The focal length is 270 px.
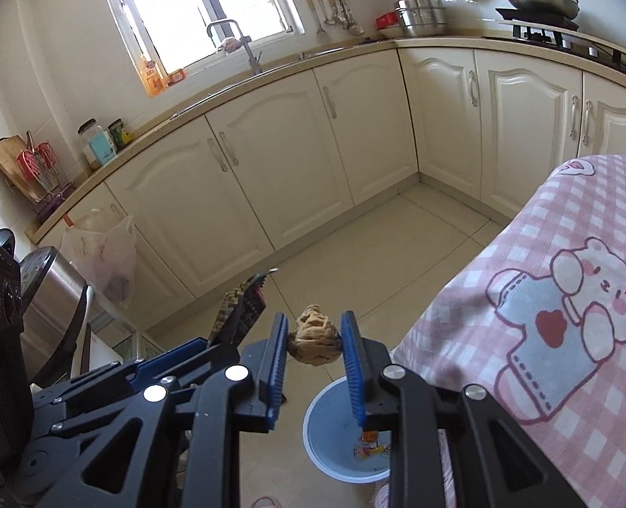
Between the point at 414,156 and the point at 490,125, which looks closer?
the point at 490,125

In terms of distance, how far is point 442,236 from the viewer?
1078 millimetres

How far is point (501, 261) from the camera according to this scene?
134 millimetres

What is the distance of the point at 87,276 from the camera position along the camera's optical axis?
0.691 m

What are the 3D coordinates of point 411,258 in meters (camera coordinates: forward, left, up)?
(1.053, -0.400, -0.020)

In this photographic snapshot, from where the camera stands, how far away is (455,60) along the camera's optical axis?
70.4 cm

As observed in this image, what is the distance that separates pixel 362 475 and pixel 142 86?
1.741 m

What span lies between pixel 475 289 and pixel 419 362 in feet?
0.298

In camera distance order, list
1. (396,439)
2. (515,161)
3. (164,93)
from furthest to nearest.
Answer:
(164,93), (515,161), (396,439)

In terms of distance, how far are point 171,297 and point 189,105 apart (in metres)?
0.983

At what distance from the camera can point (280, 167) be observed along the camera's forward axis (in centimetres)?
100.9

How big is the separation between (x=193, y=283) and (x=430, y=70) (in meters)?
1.352

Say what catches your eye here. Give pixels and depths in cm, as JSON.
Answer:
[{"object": "brown walnut shell", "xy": [314, 342], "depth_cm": 11.0}, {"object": "plastic bag", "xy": [103, 258], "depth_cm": 72.1}, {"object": "pink checked cloth", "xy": [530, 293], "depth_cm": 10.5}, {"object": "blue waste bin", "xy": [332, 443], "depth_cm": 55.6}]

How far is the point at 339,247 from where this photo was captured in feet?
4.028

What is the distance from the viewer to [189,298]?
3.706ft

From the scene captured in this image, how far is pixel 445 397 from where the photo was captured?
73mm

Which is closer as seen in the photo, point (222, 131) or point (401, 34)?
point (222, 131)

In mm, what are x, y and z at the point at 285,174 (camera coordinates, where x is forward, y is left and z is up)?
(1035, 107, 313)
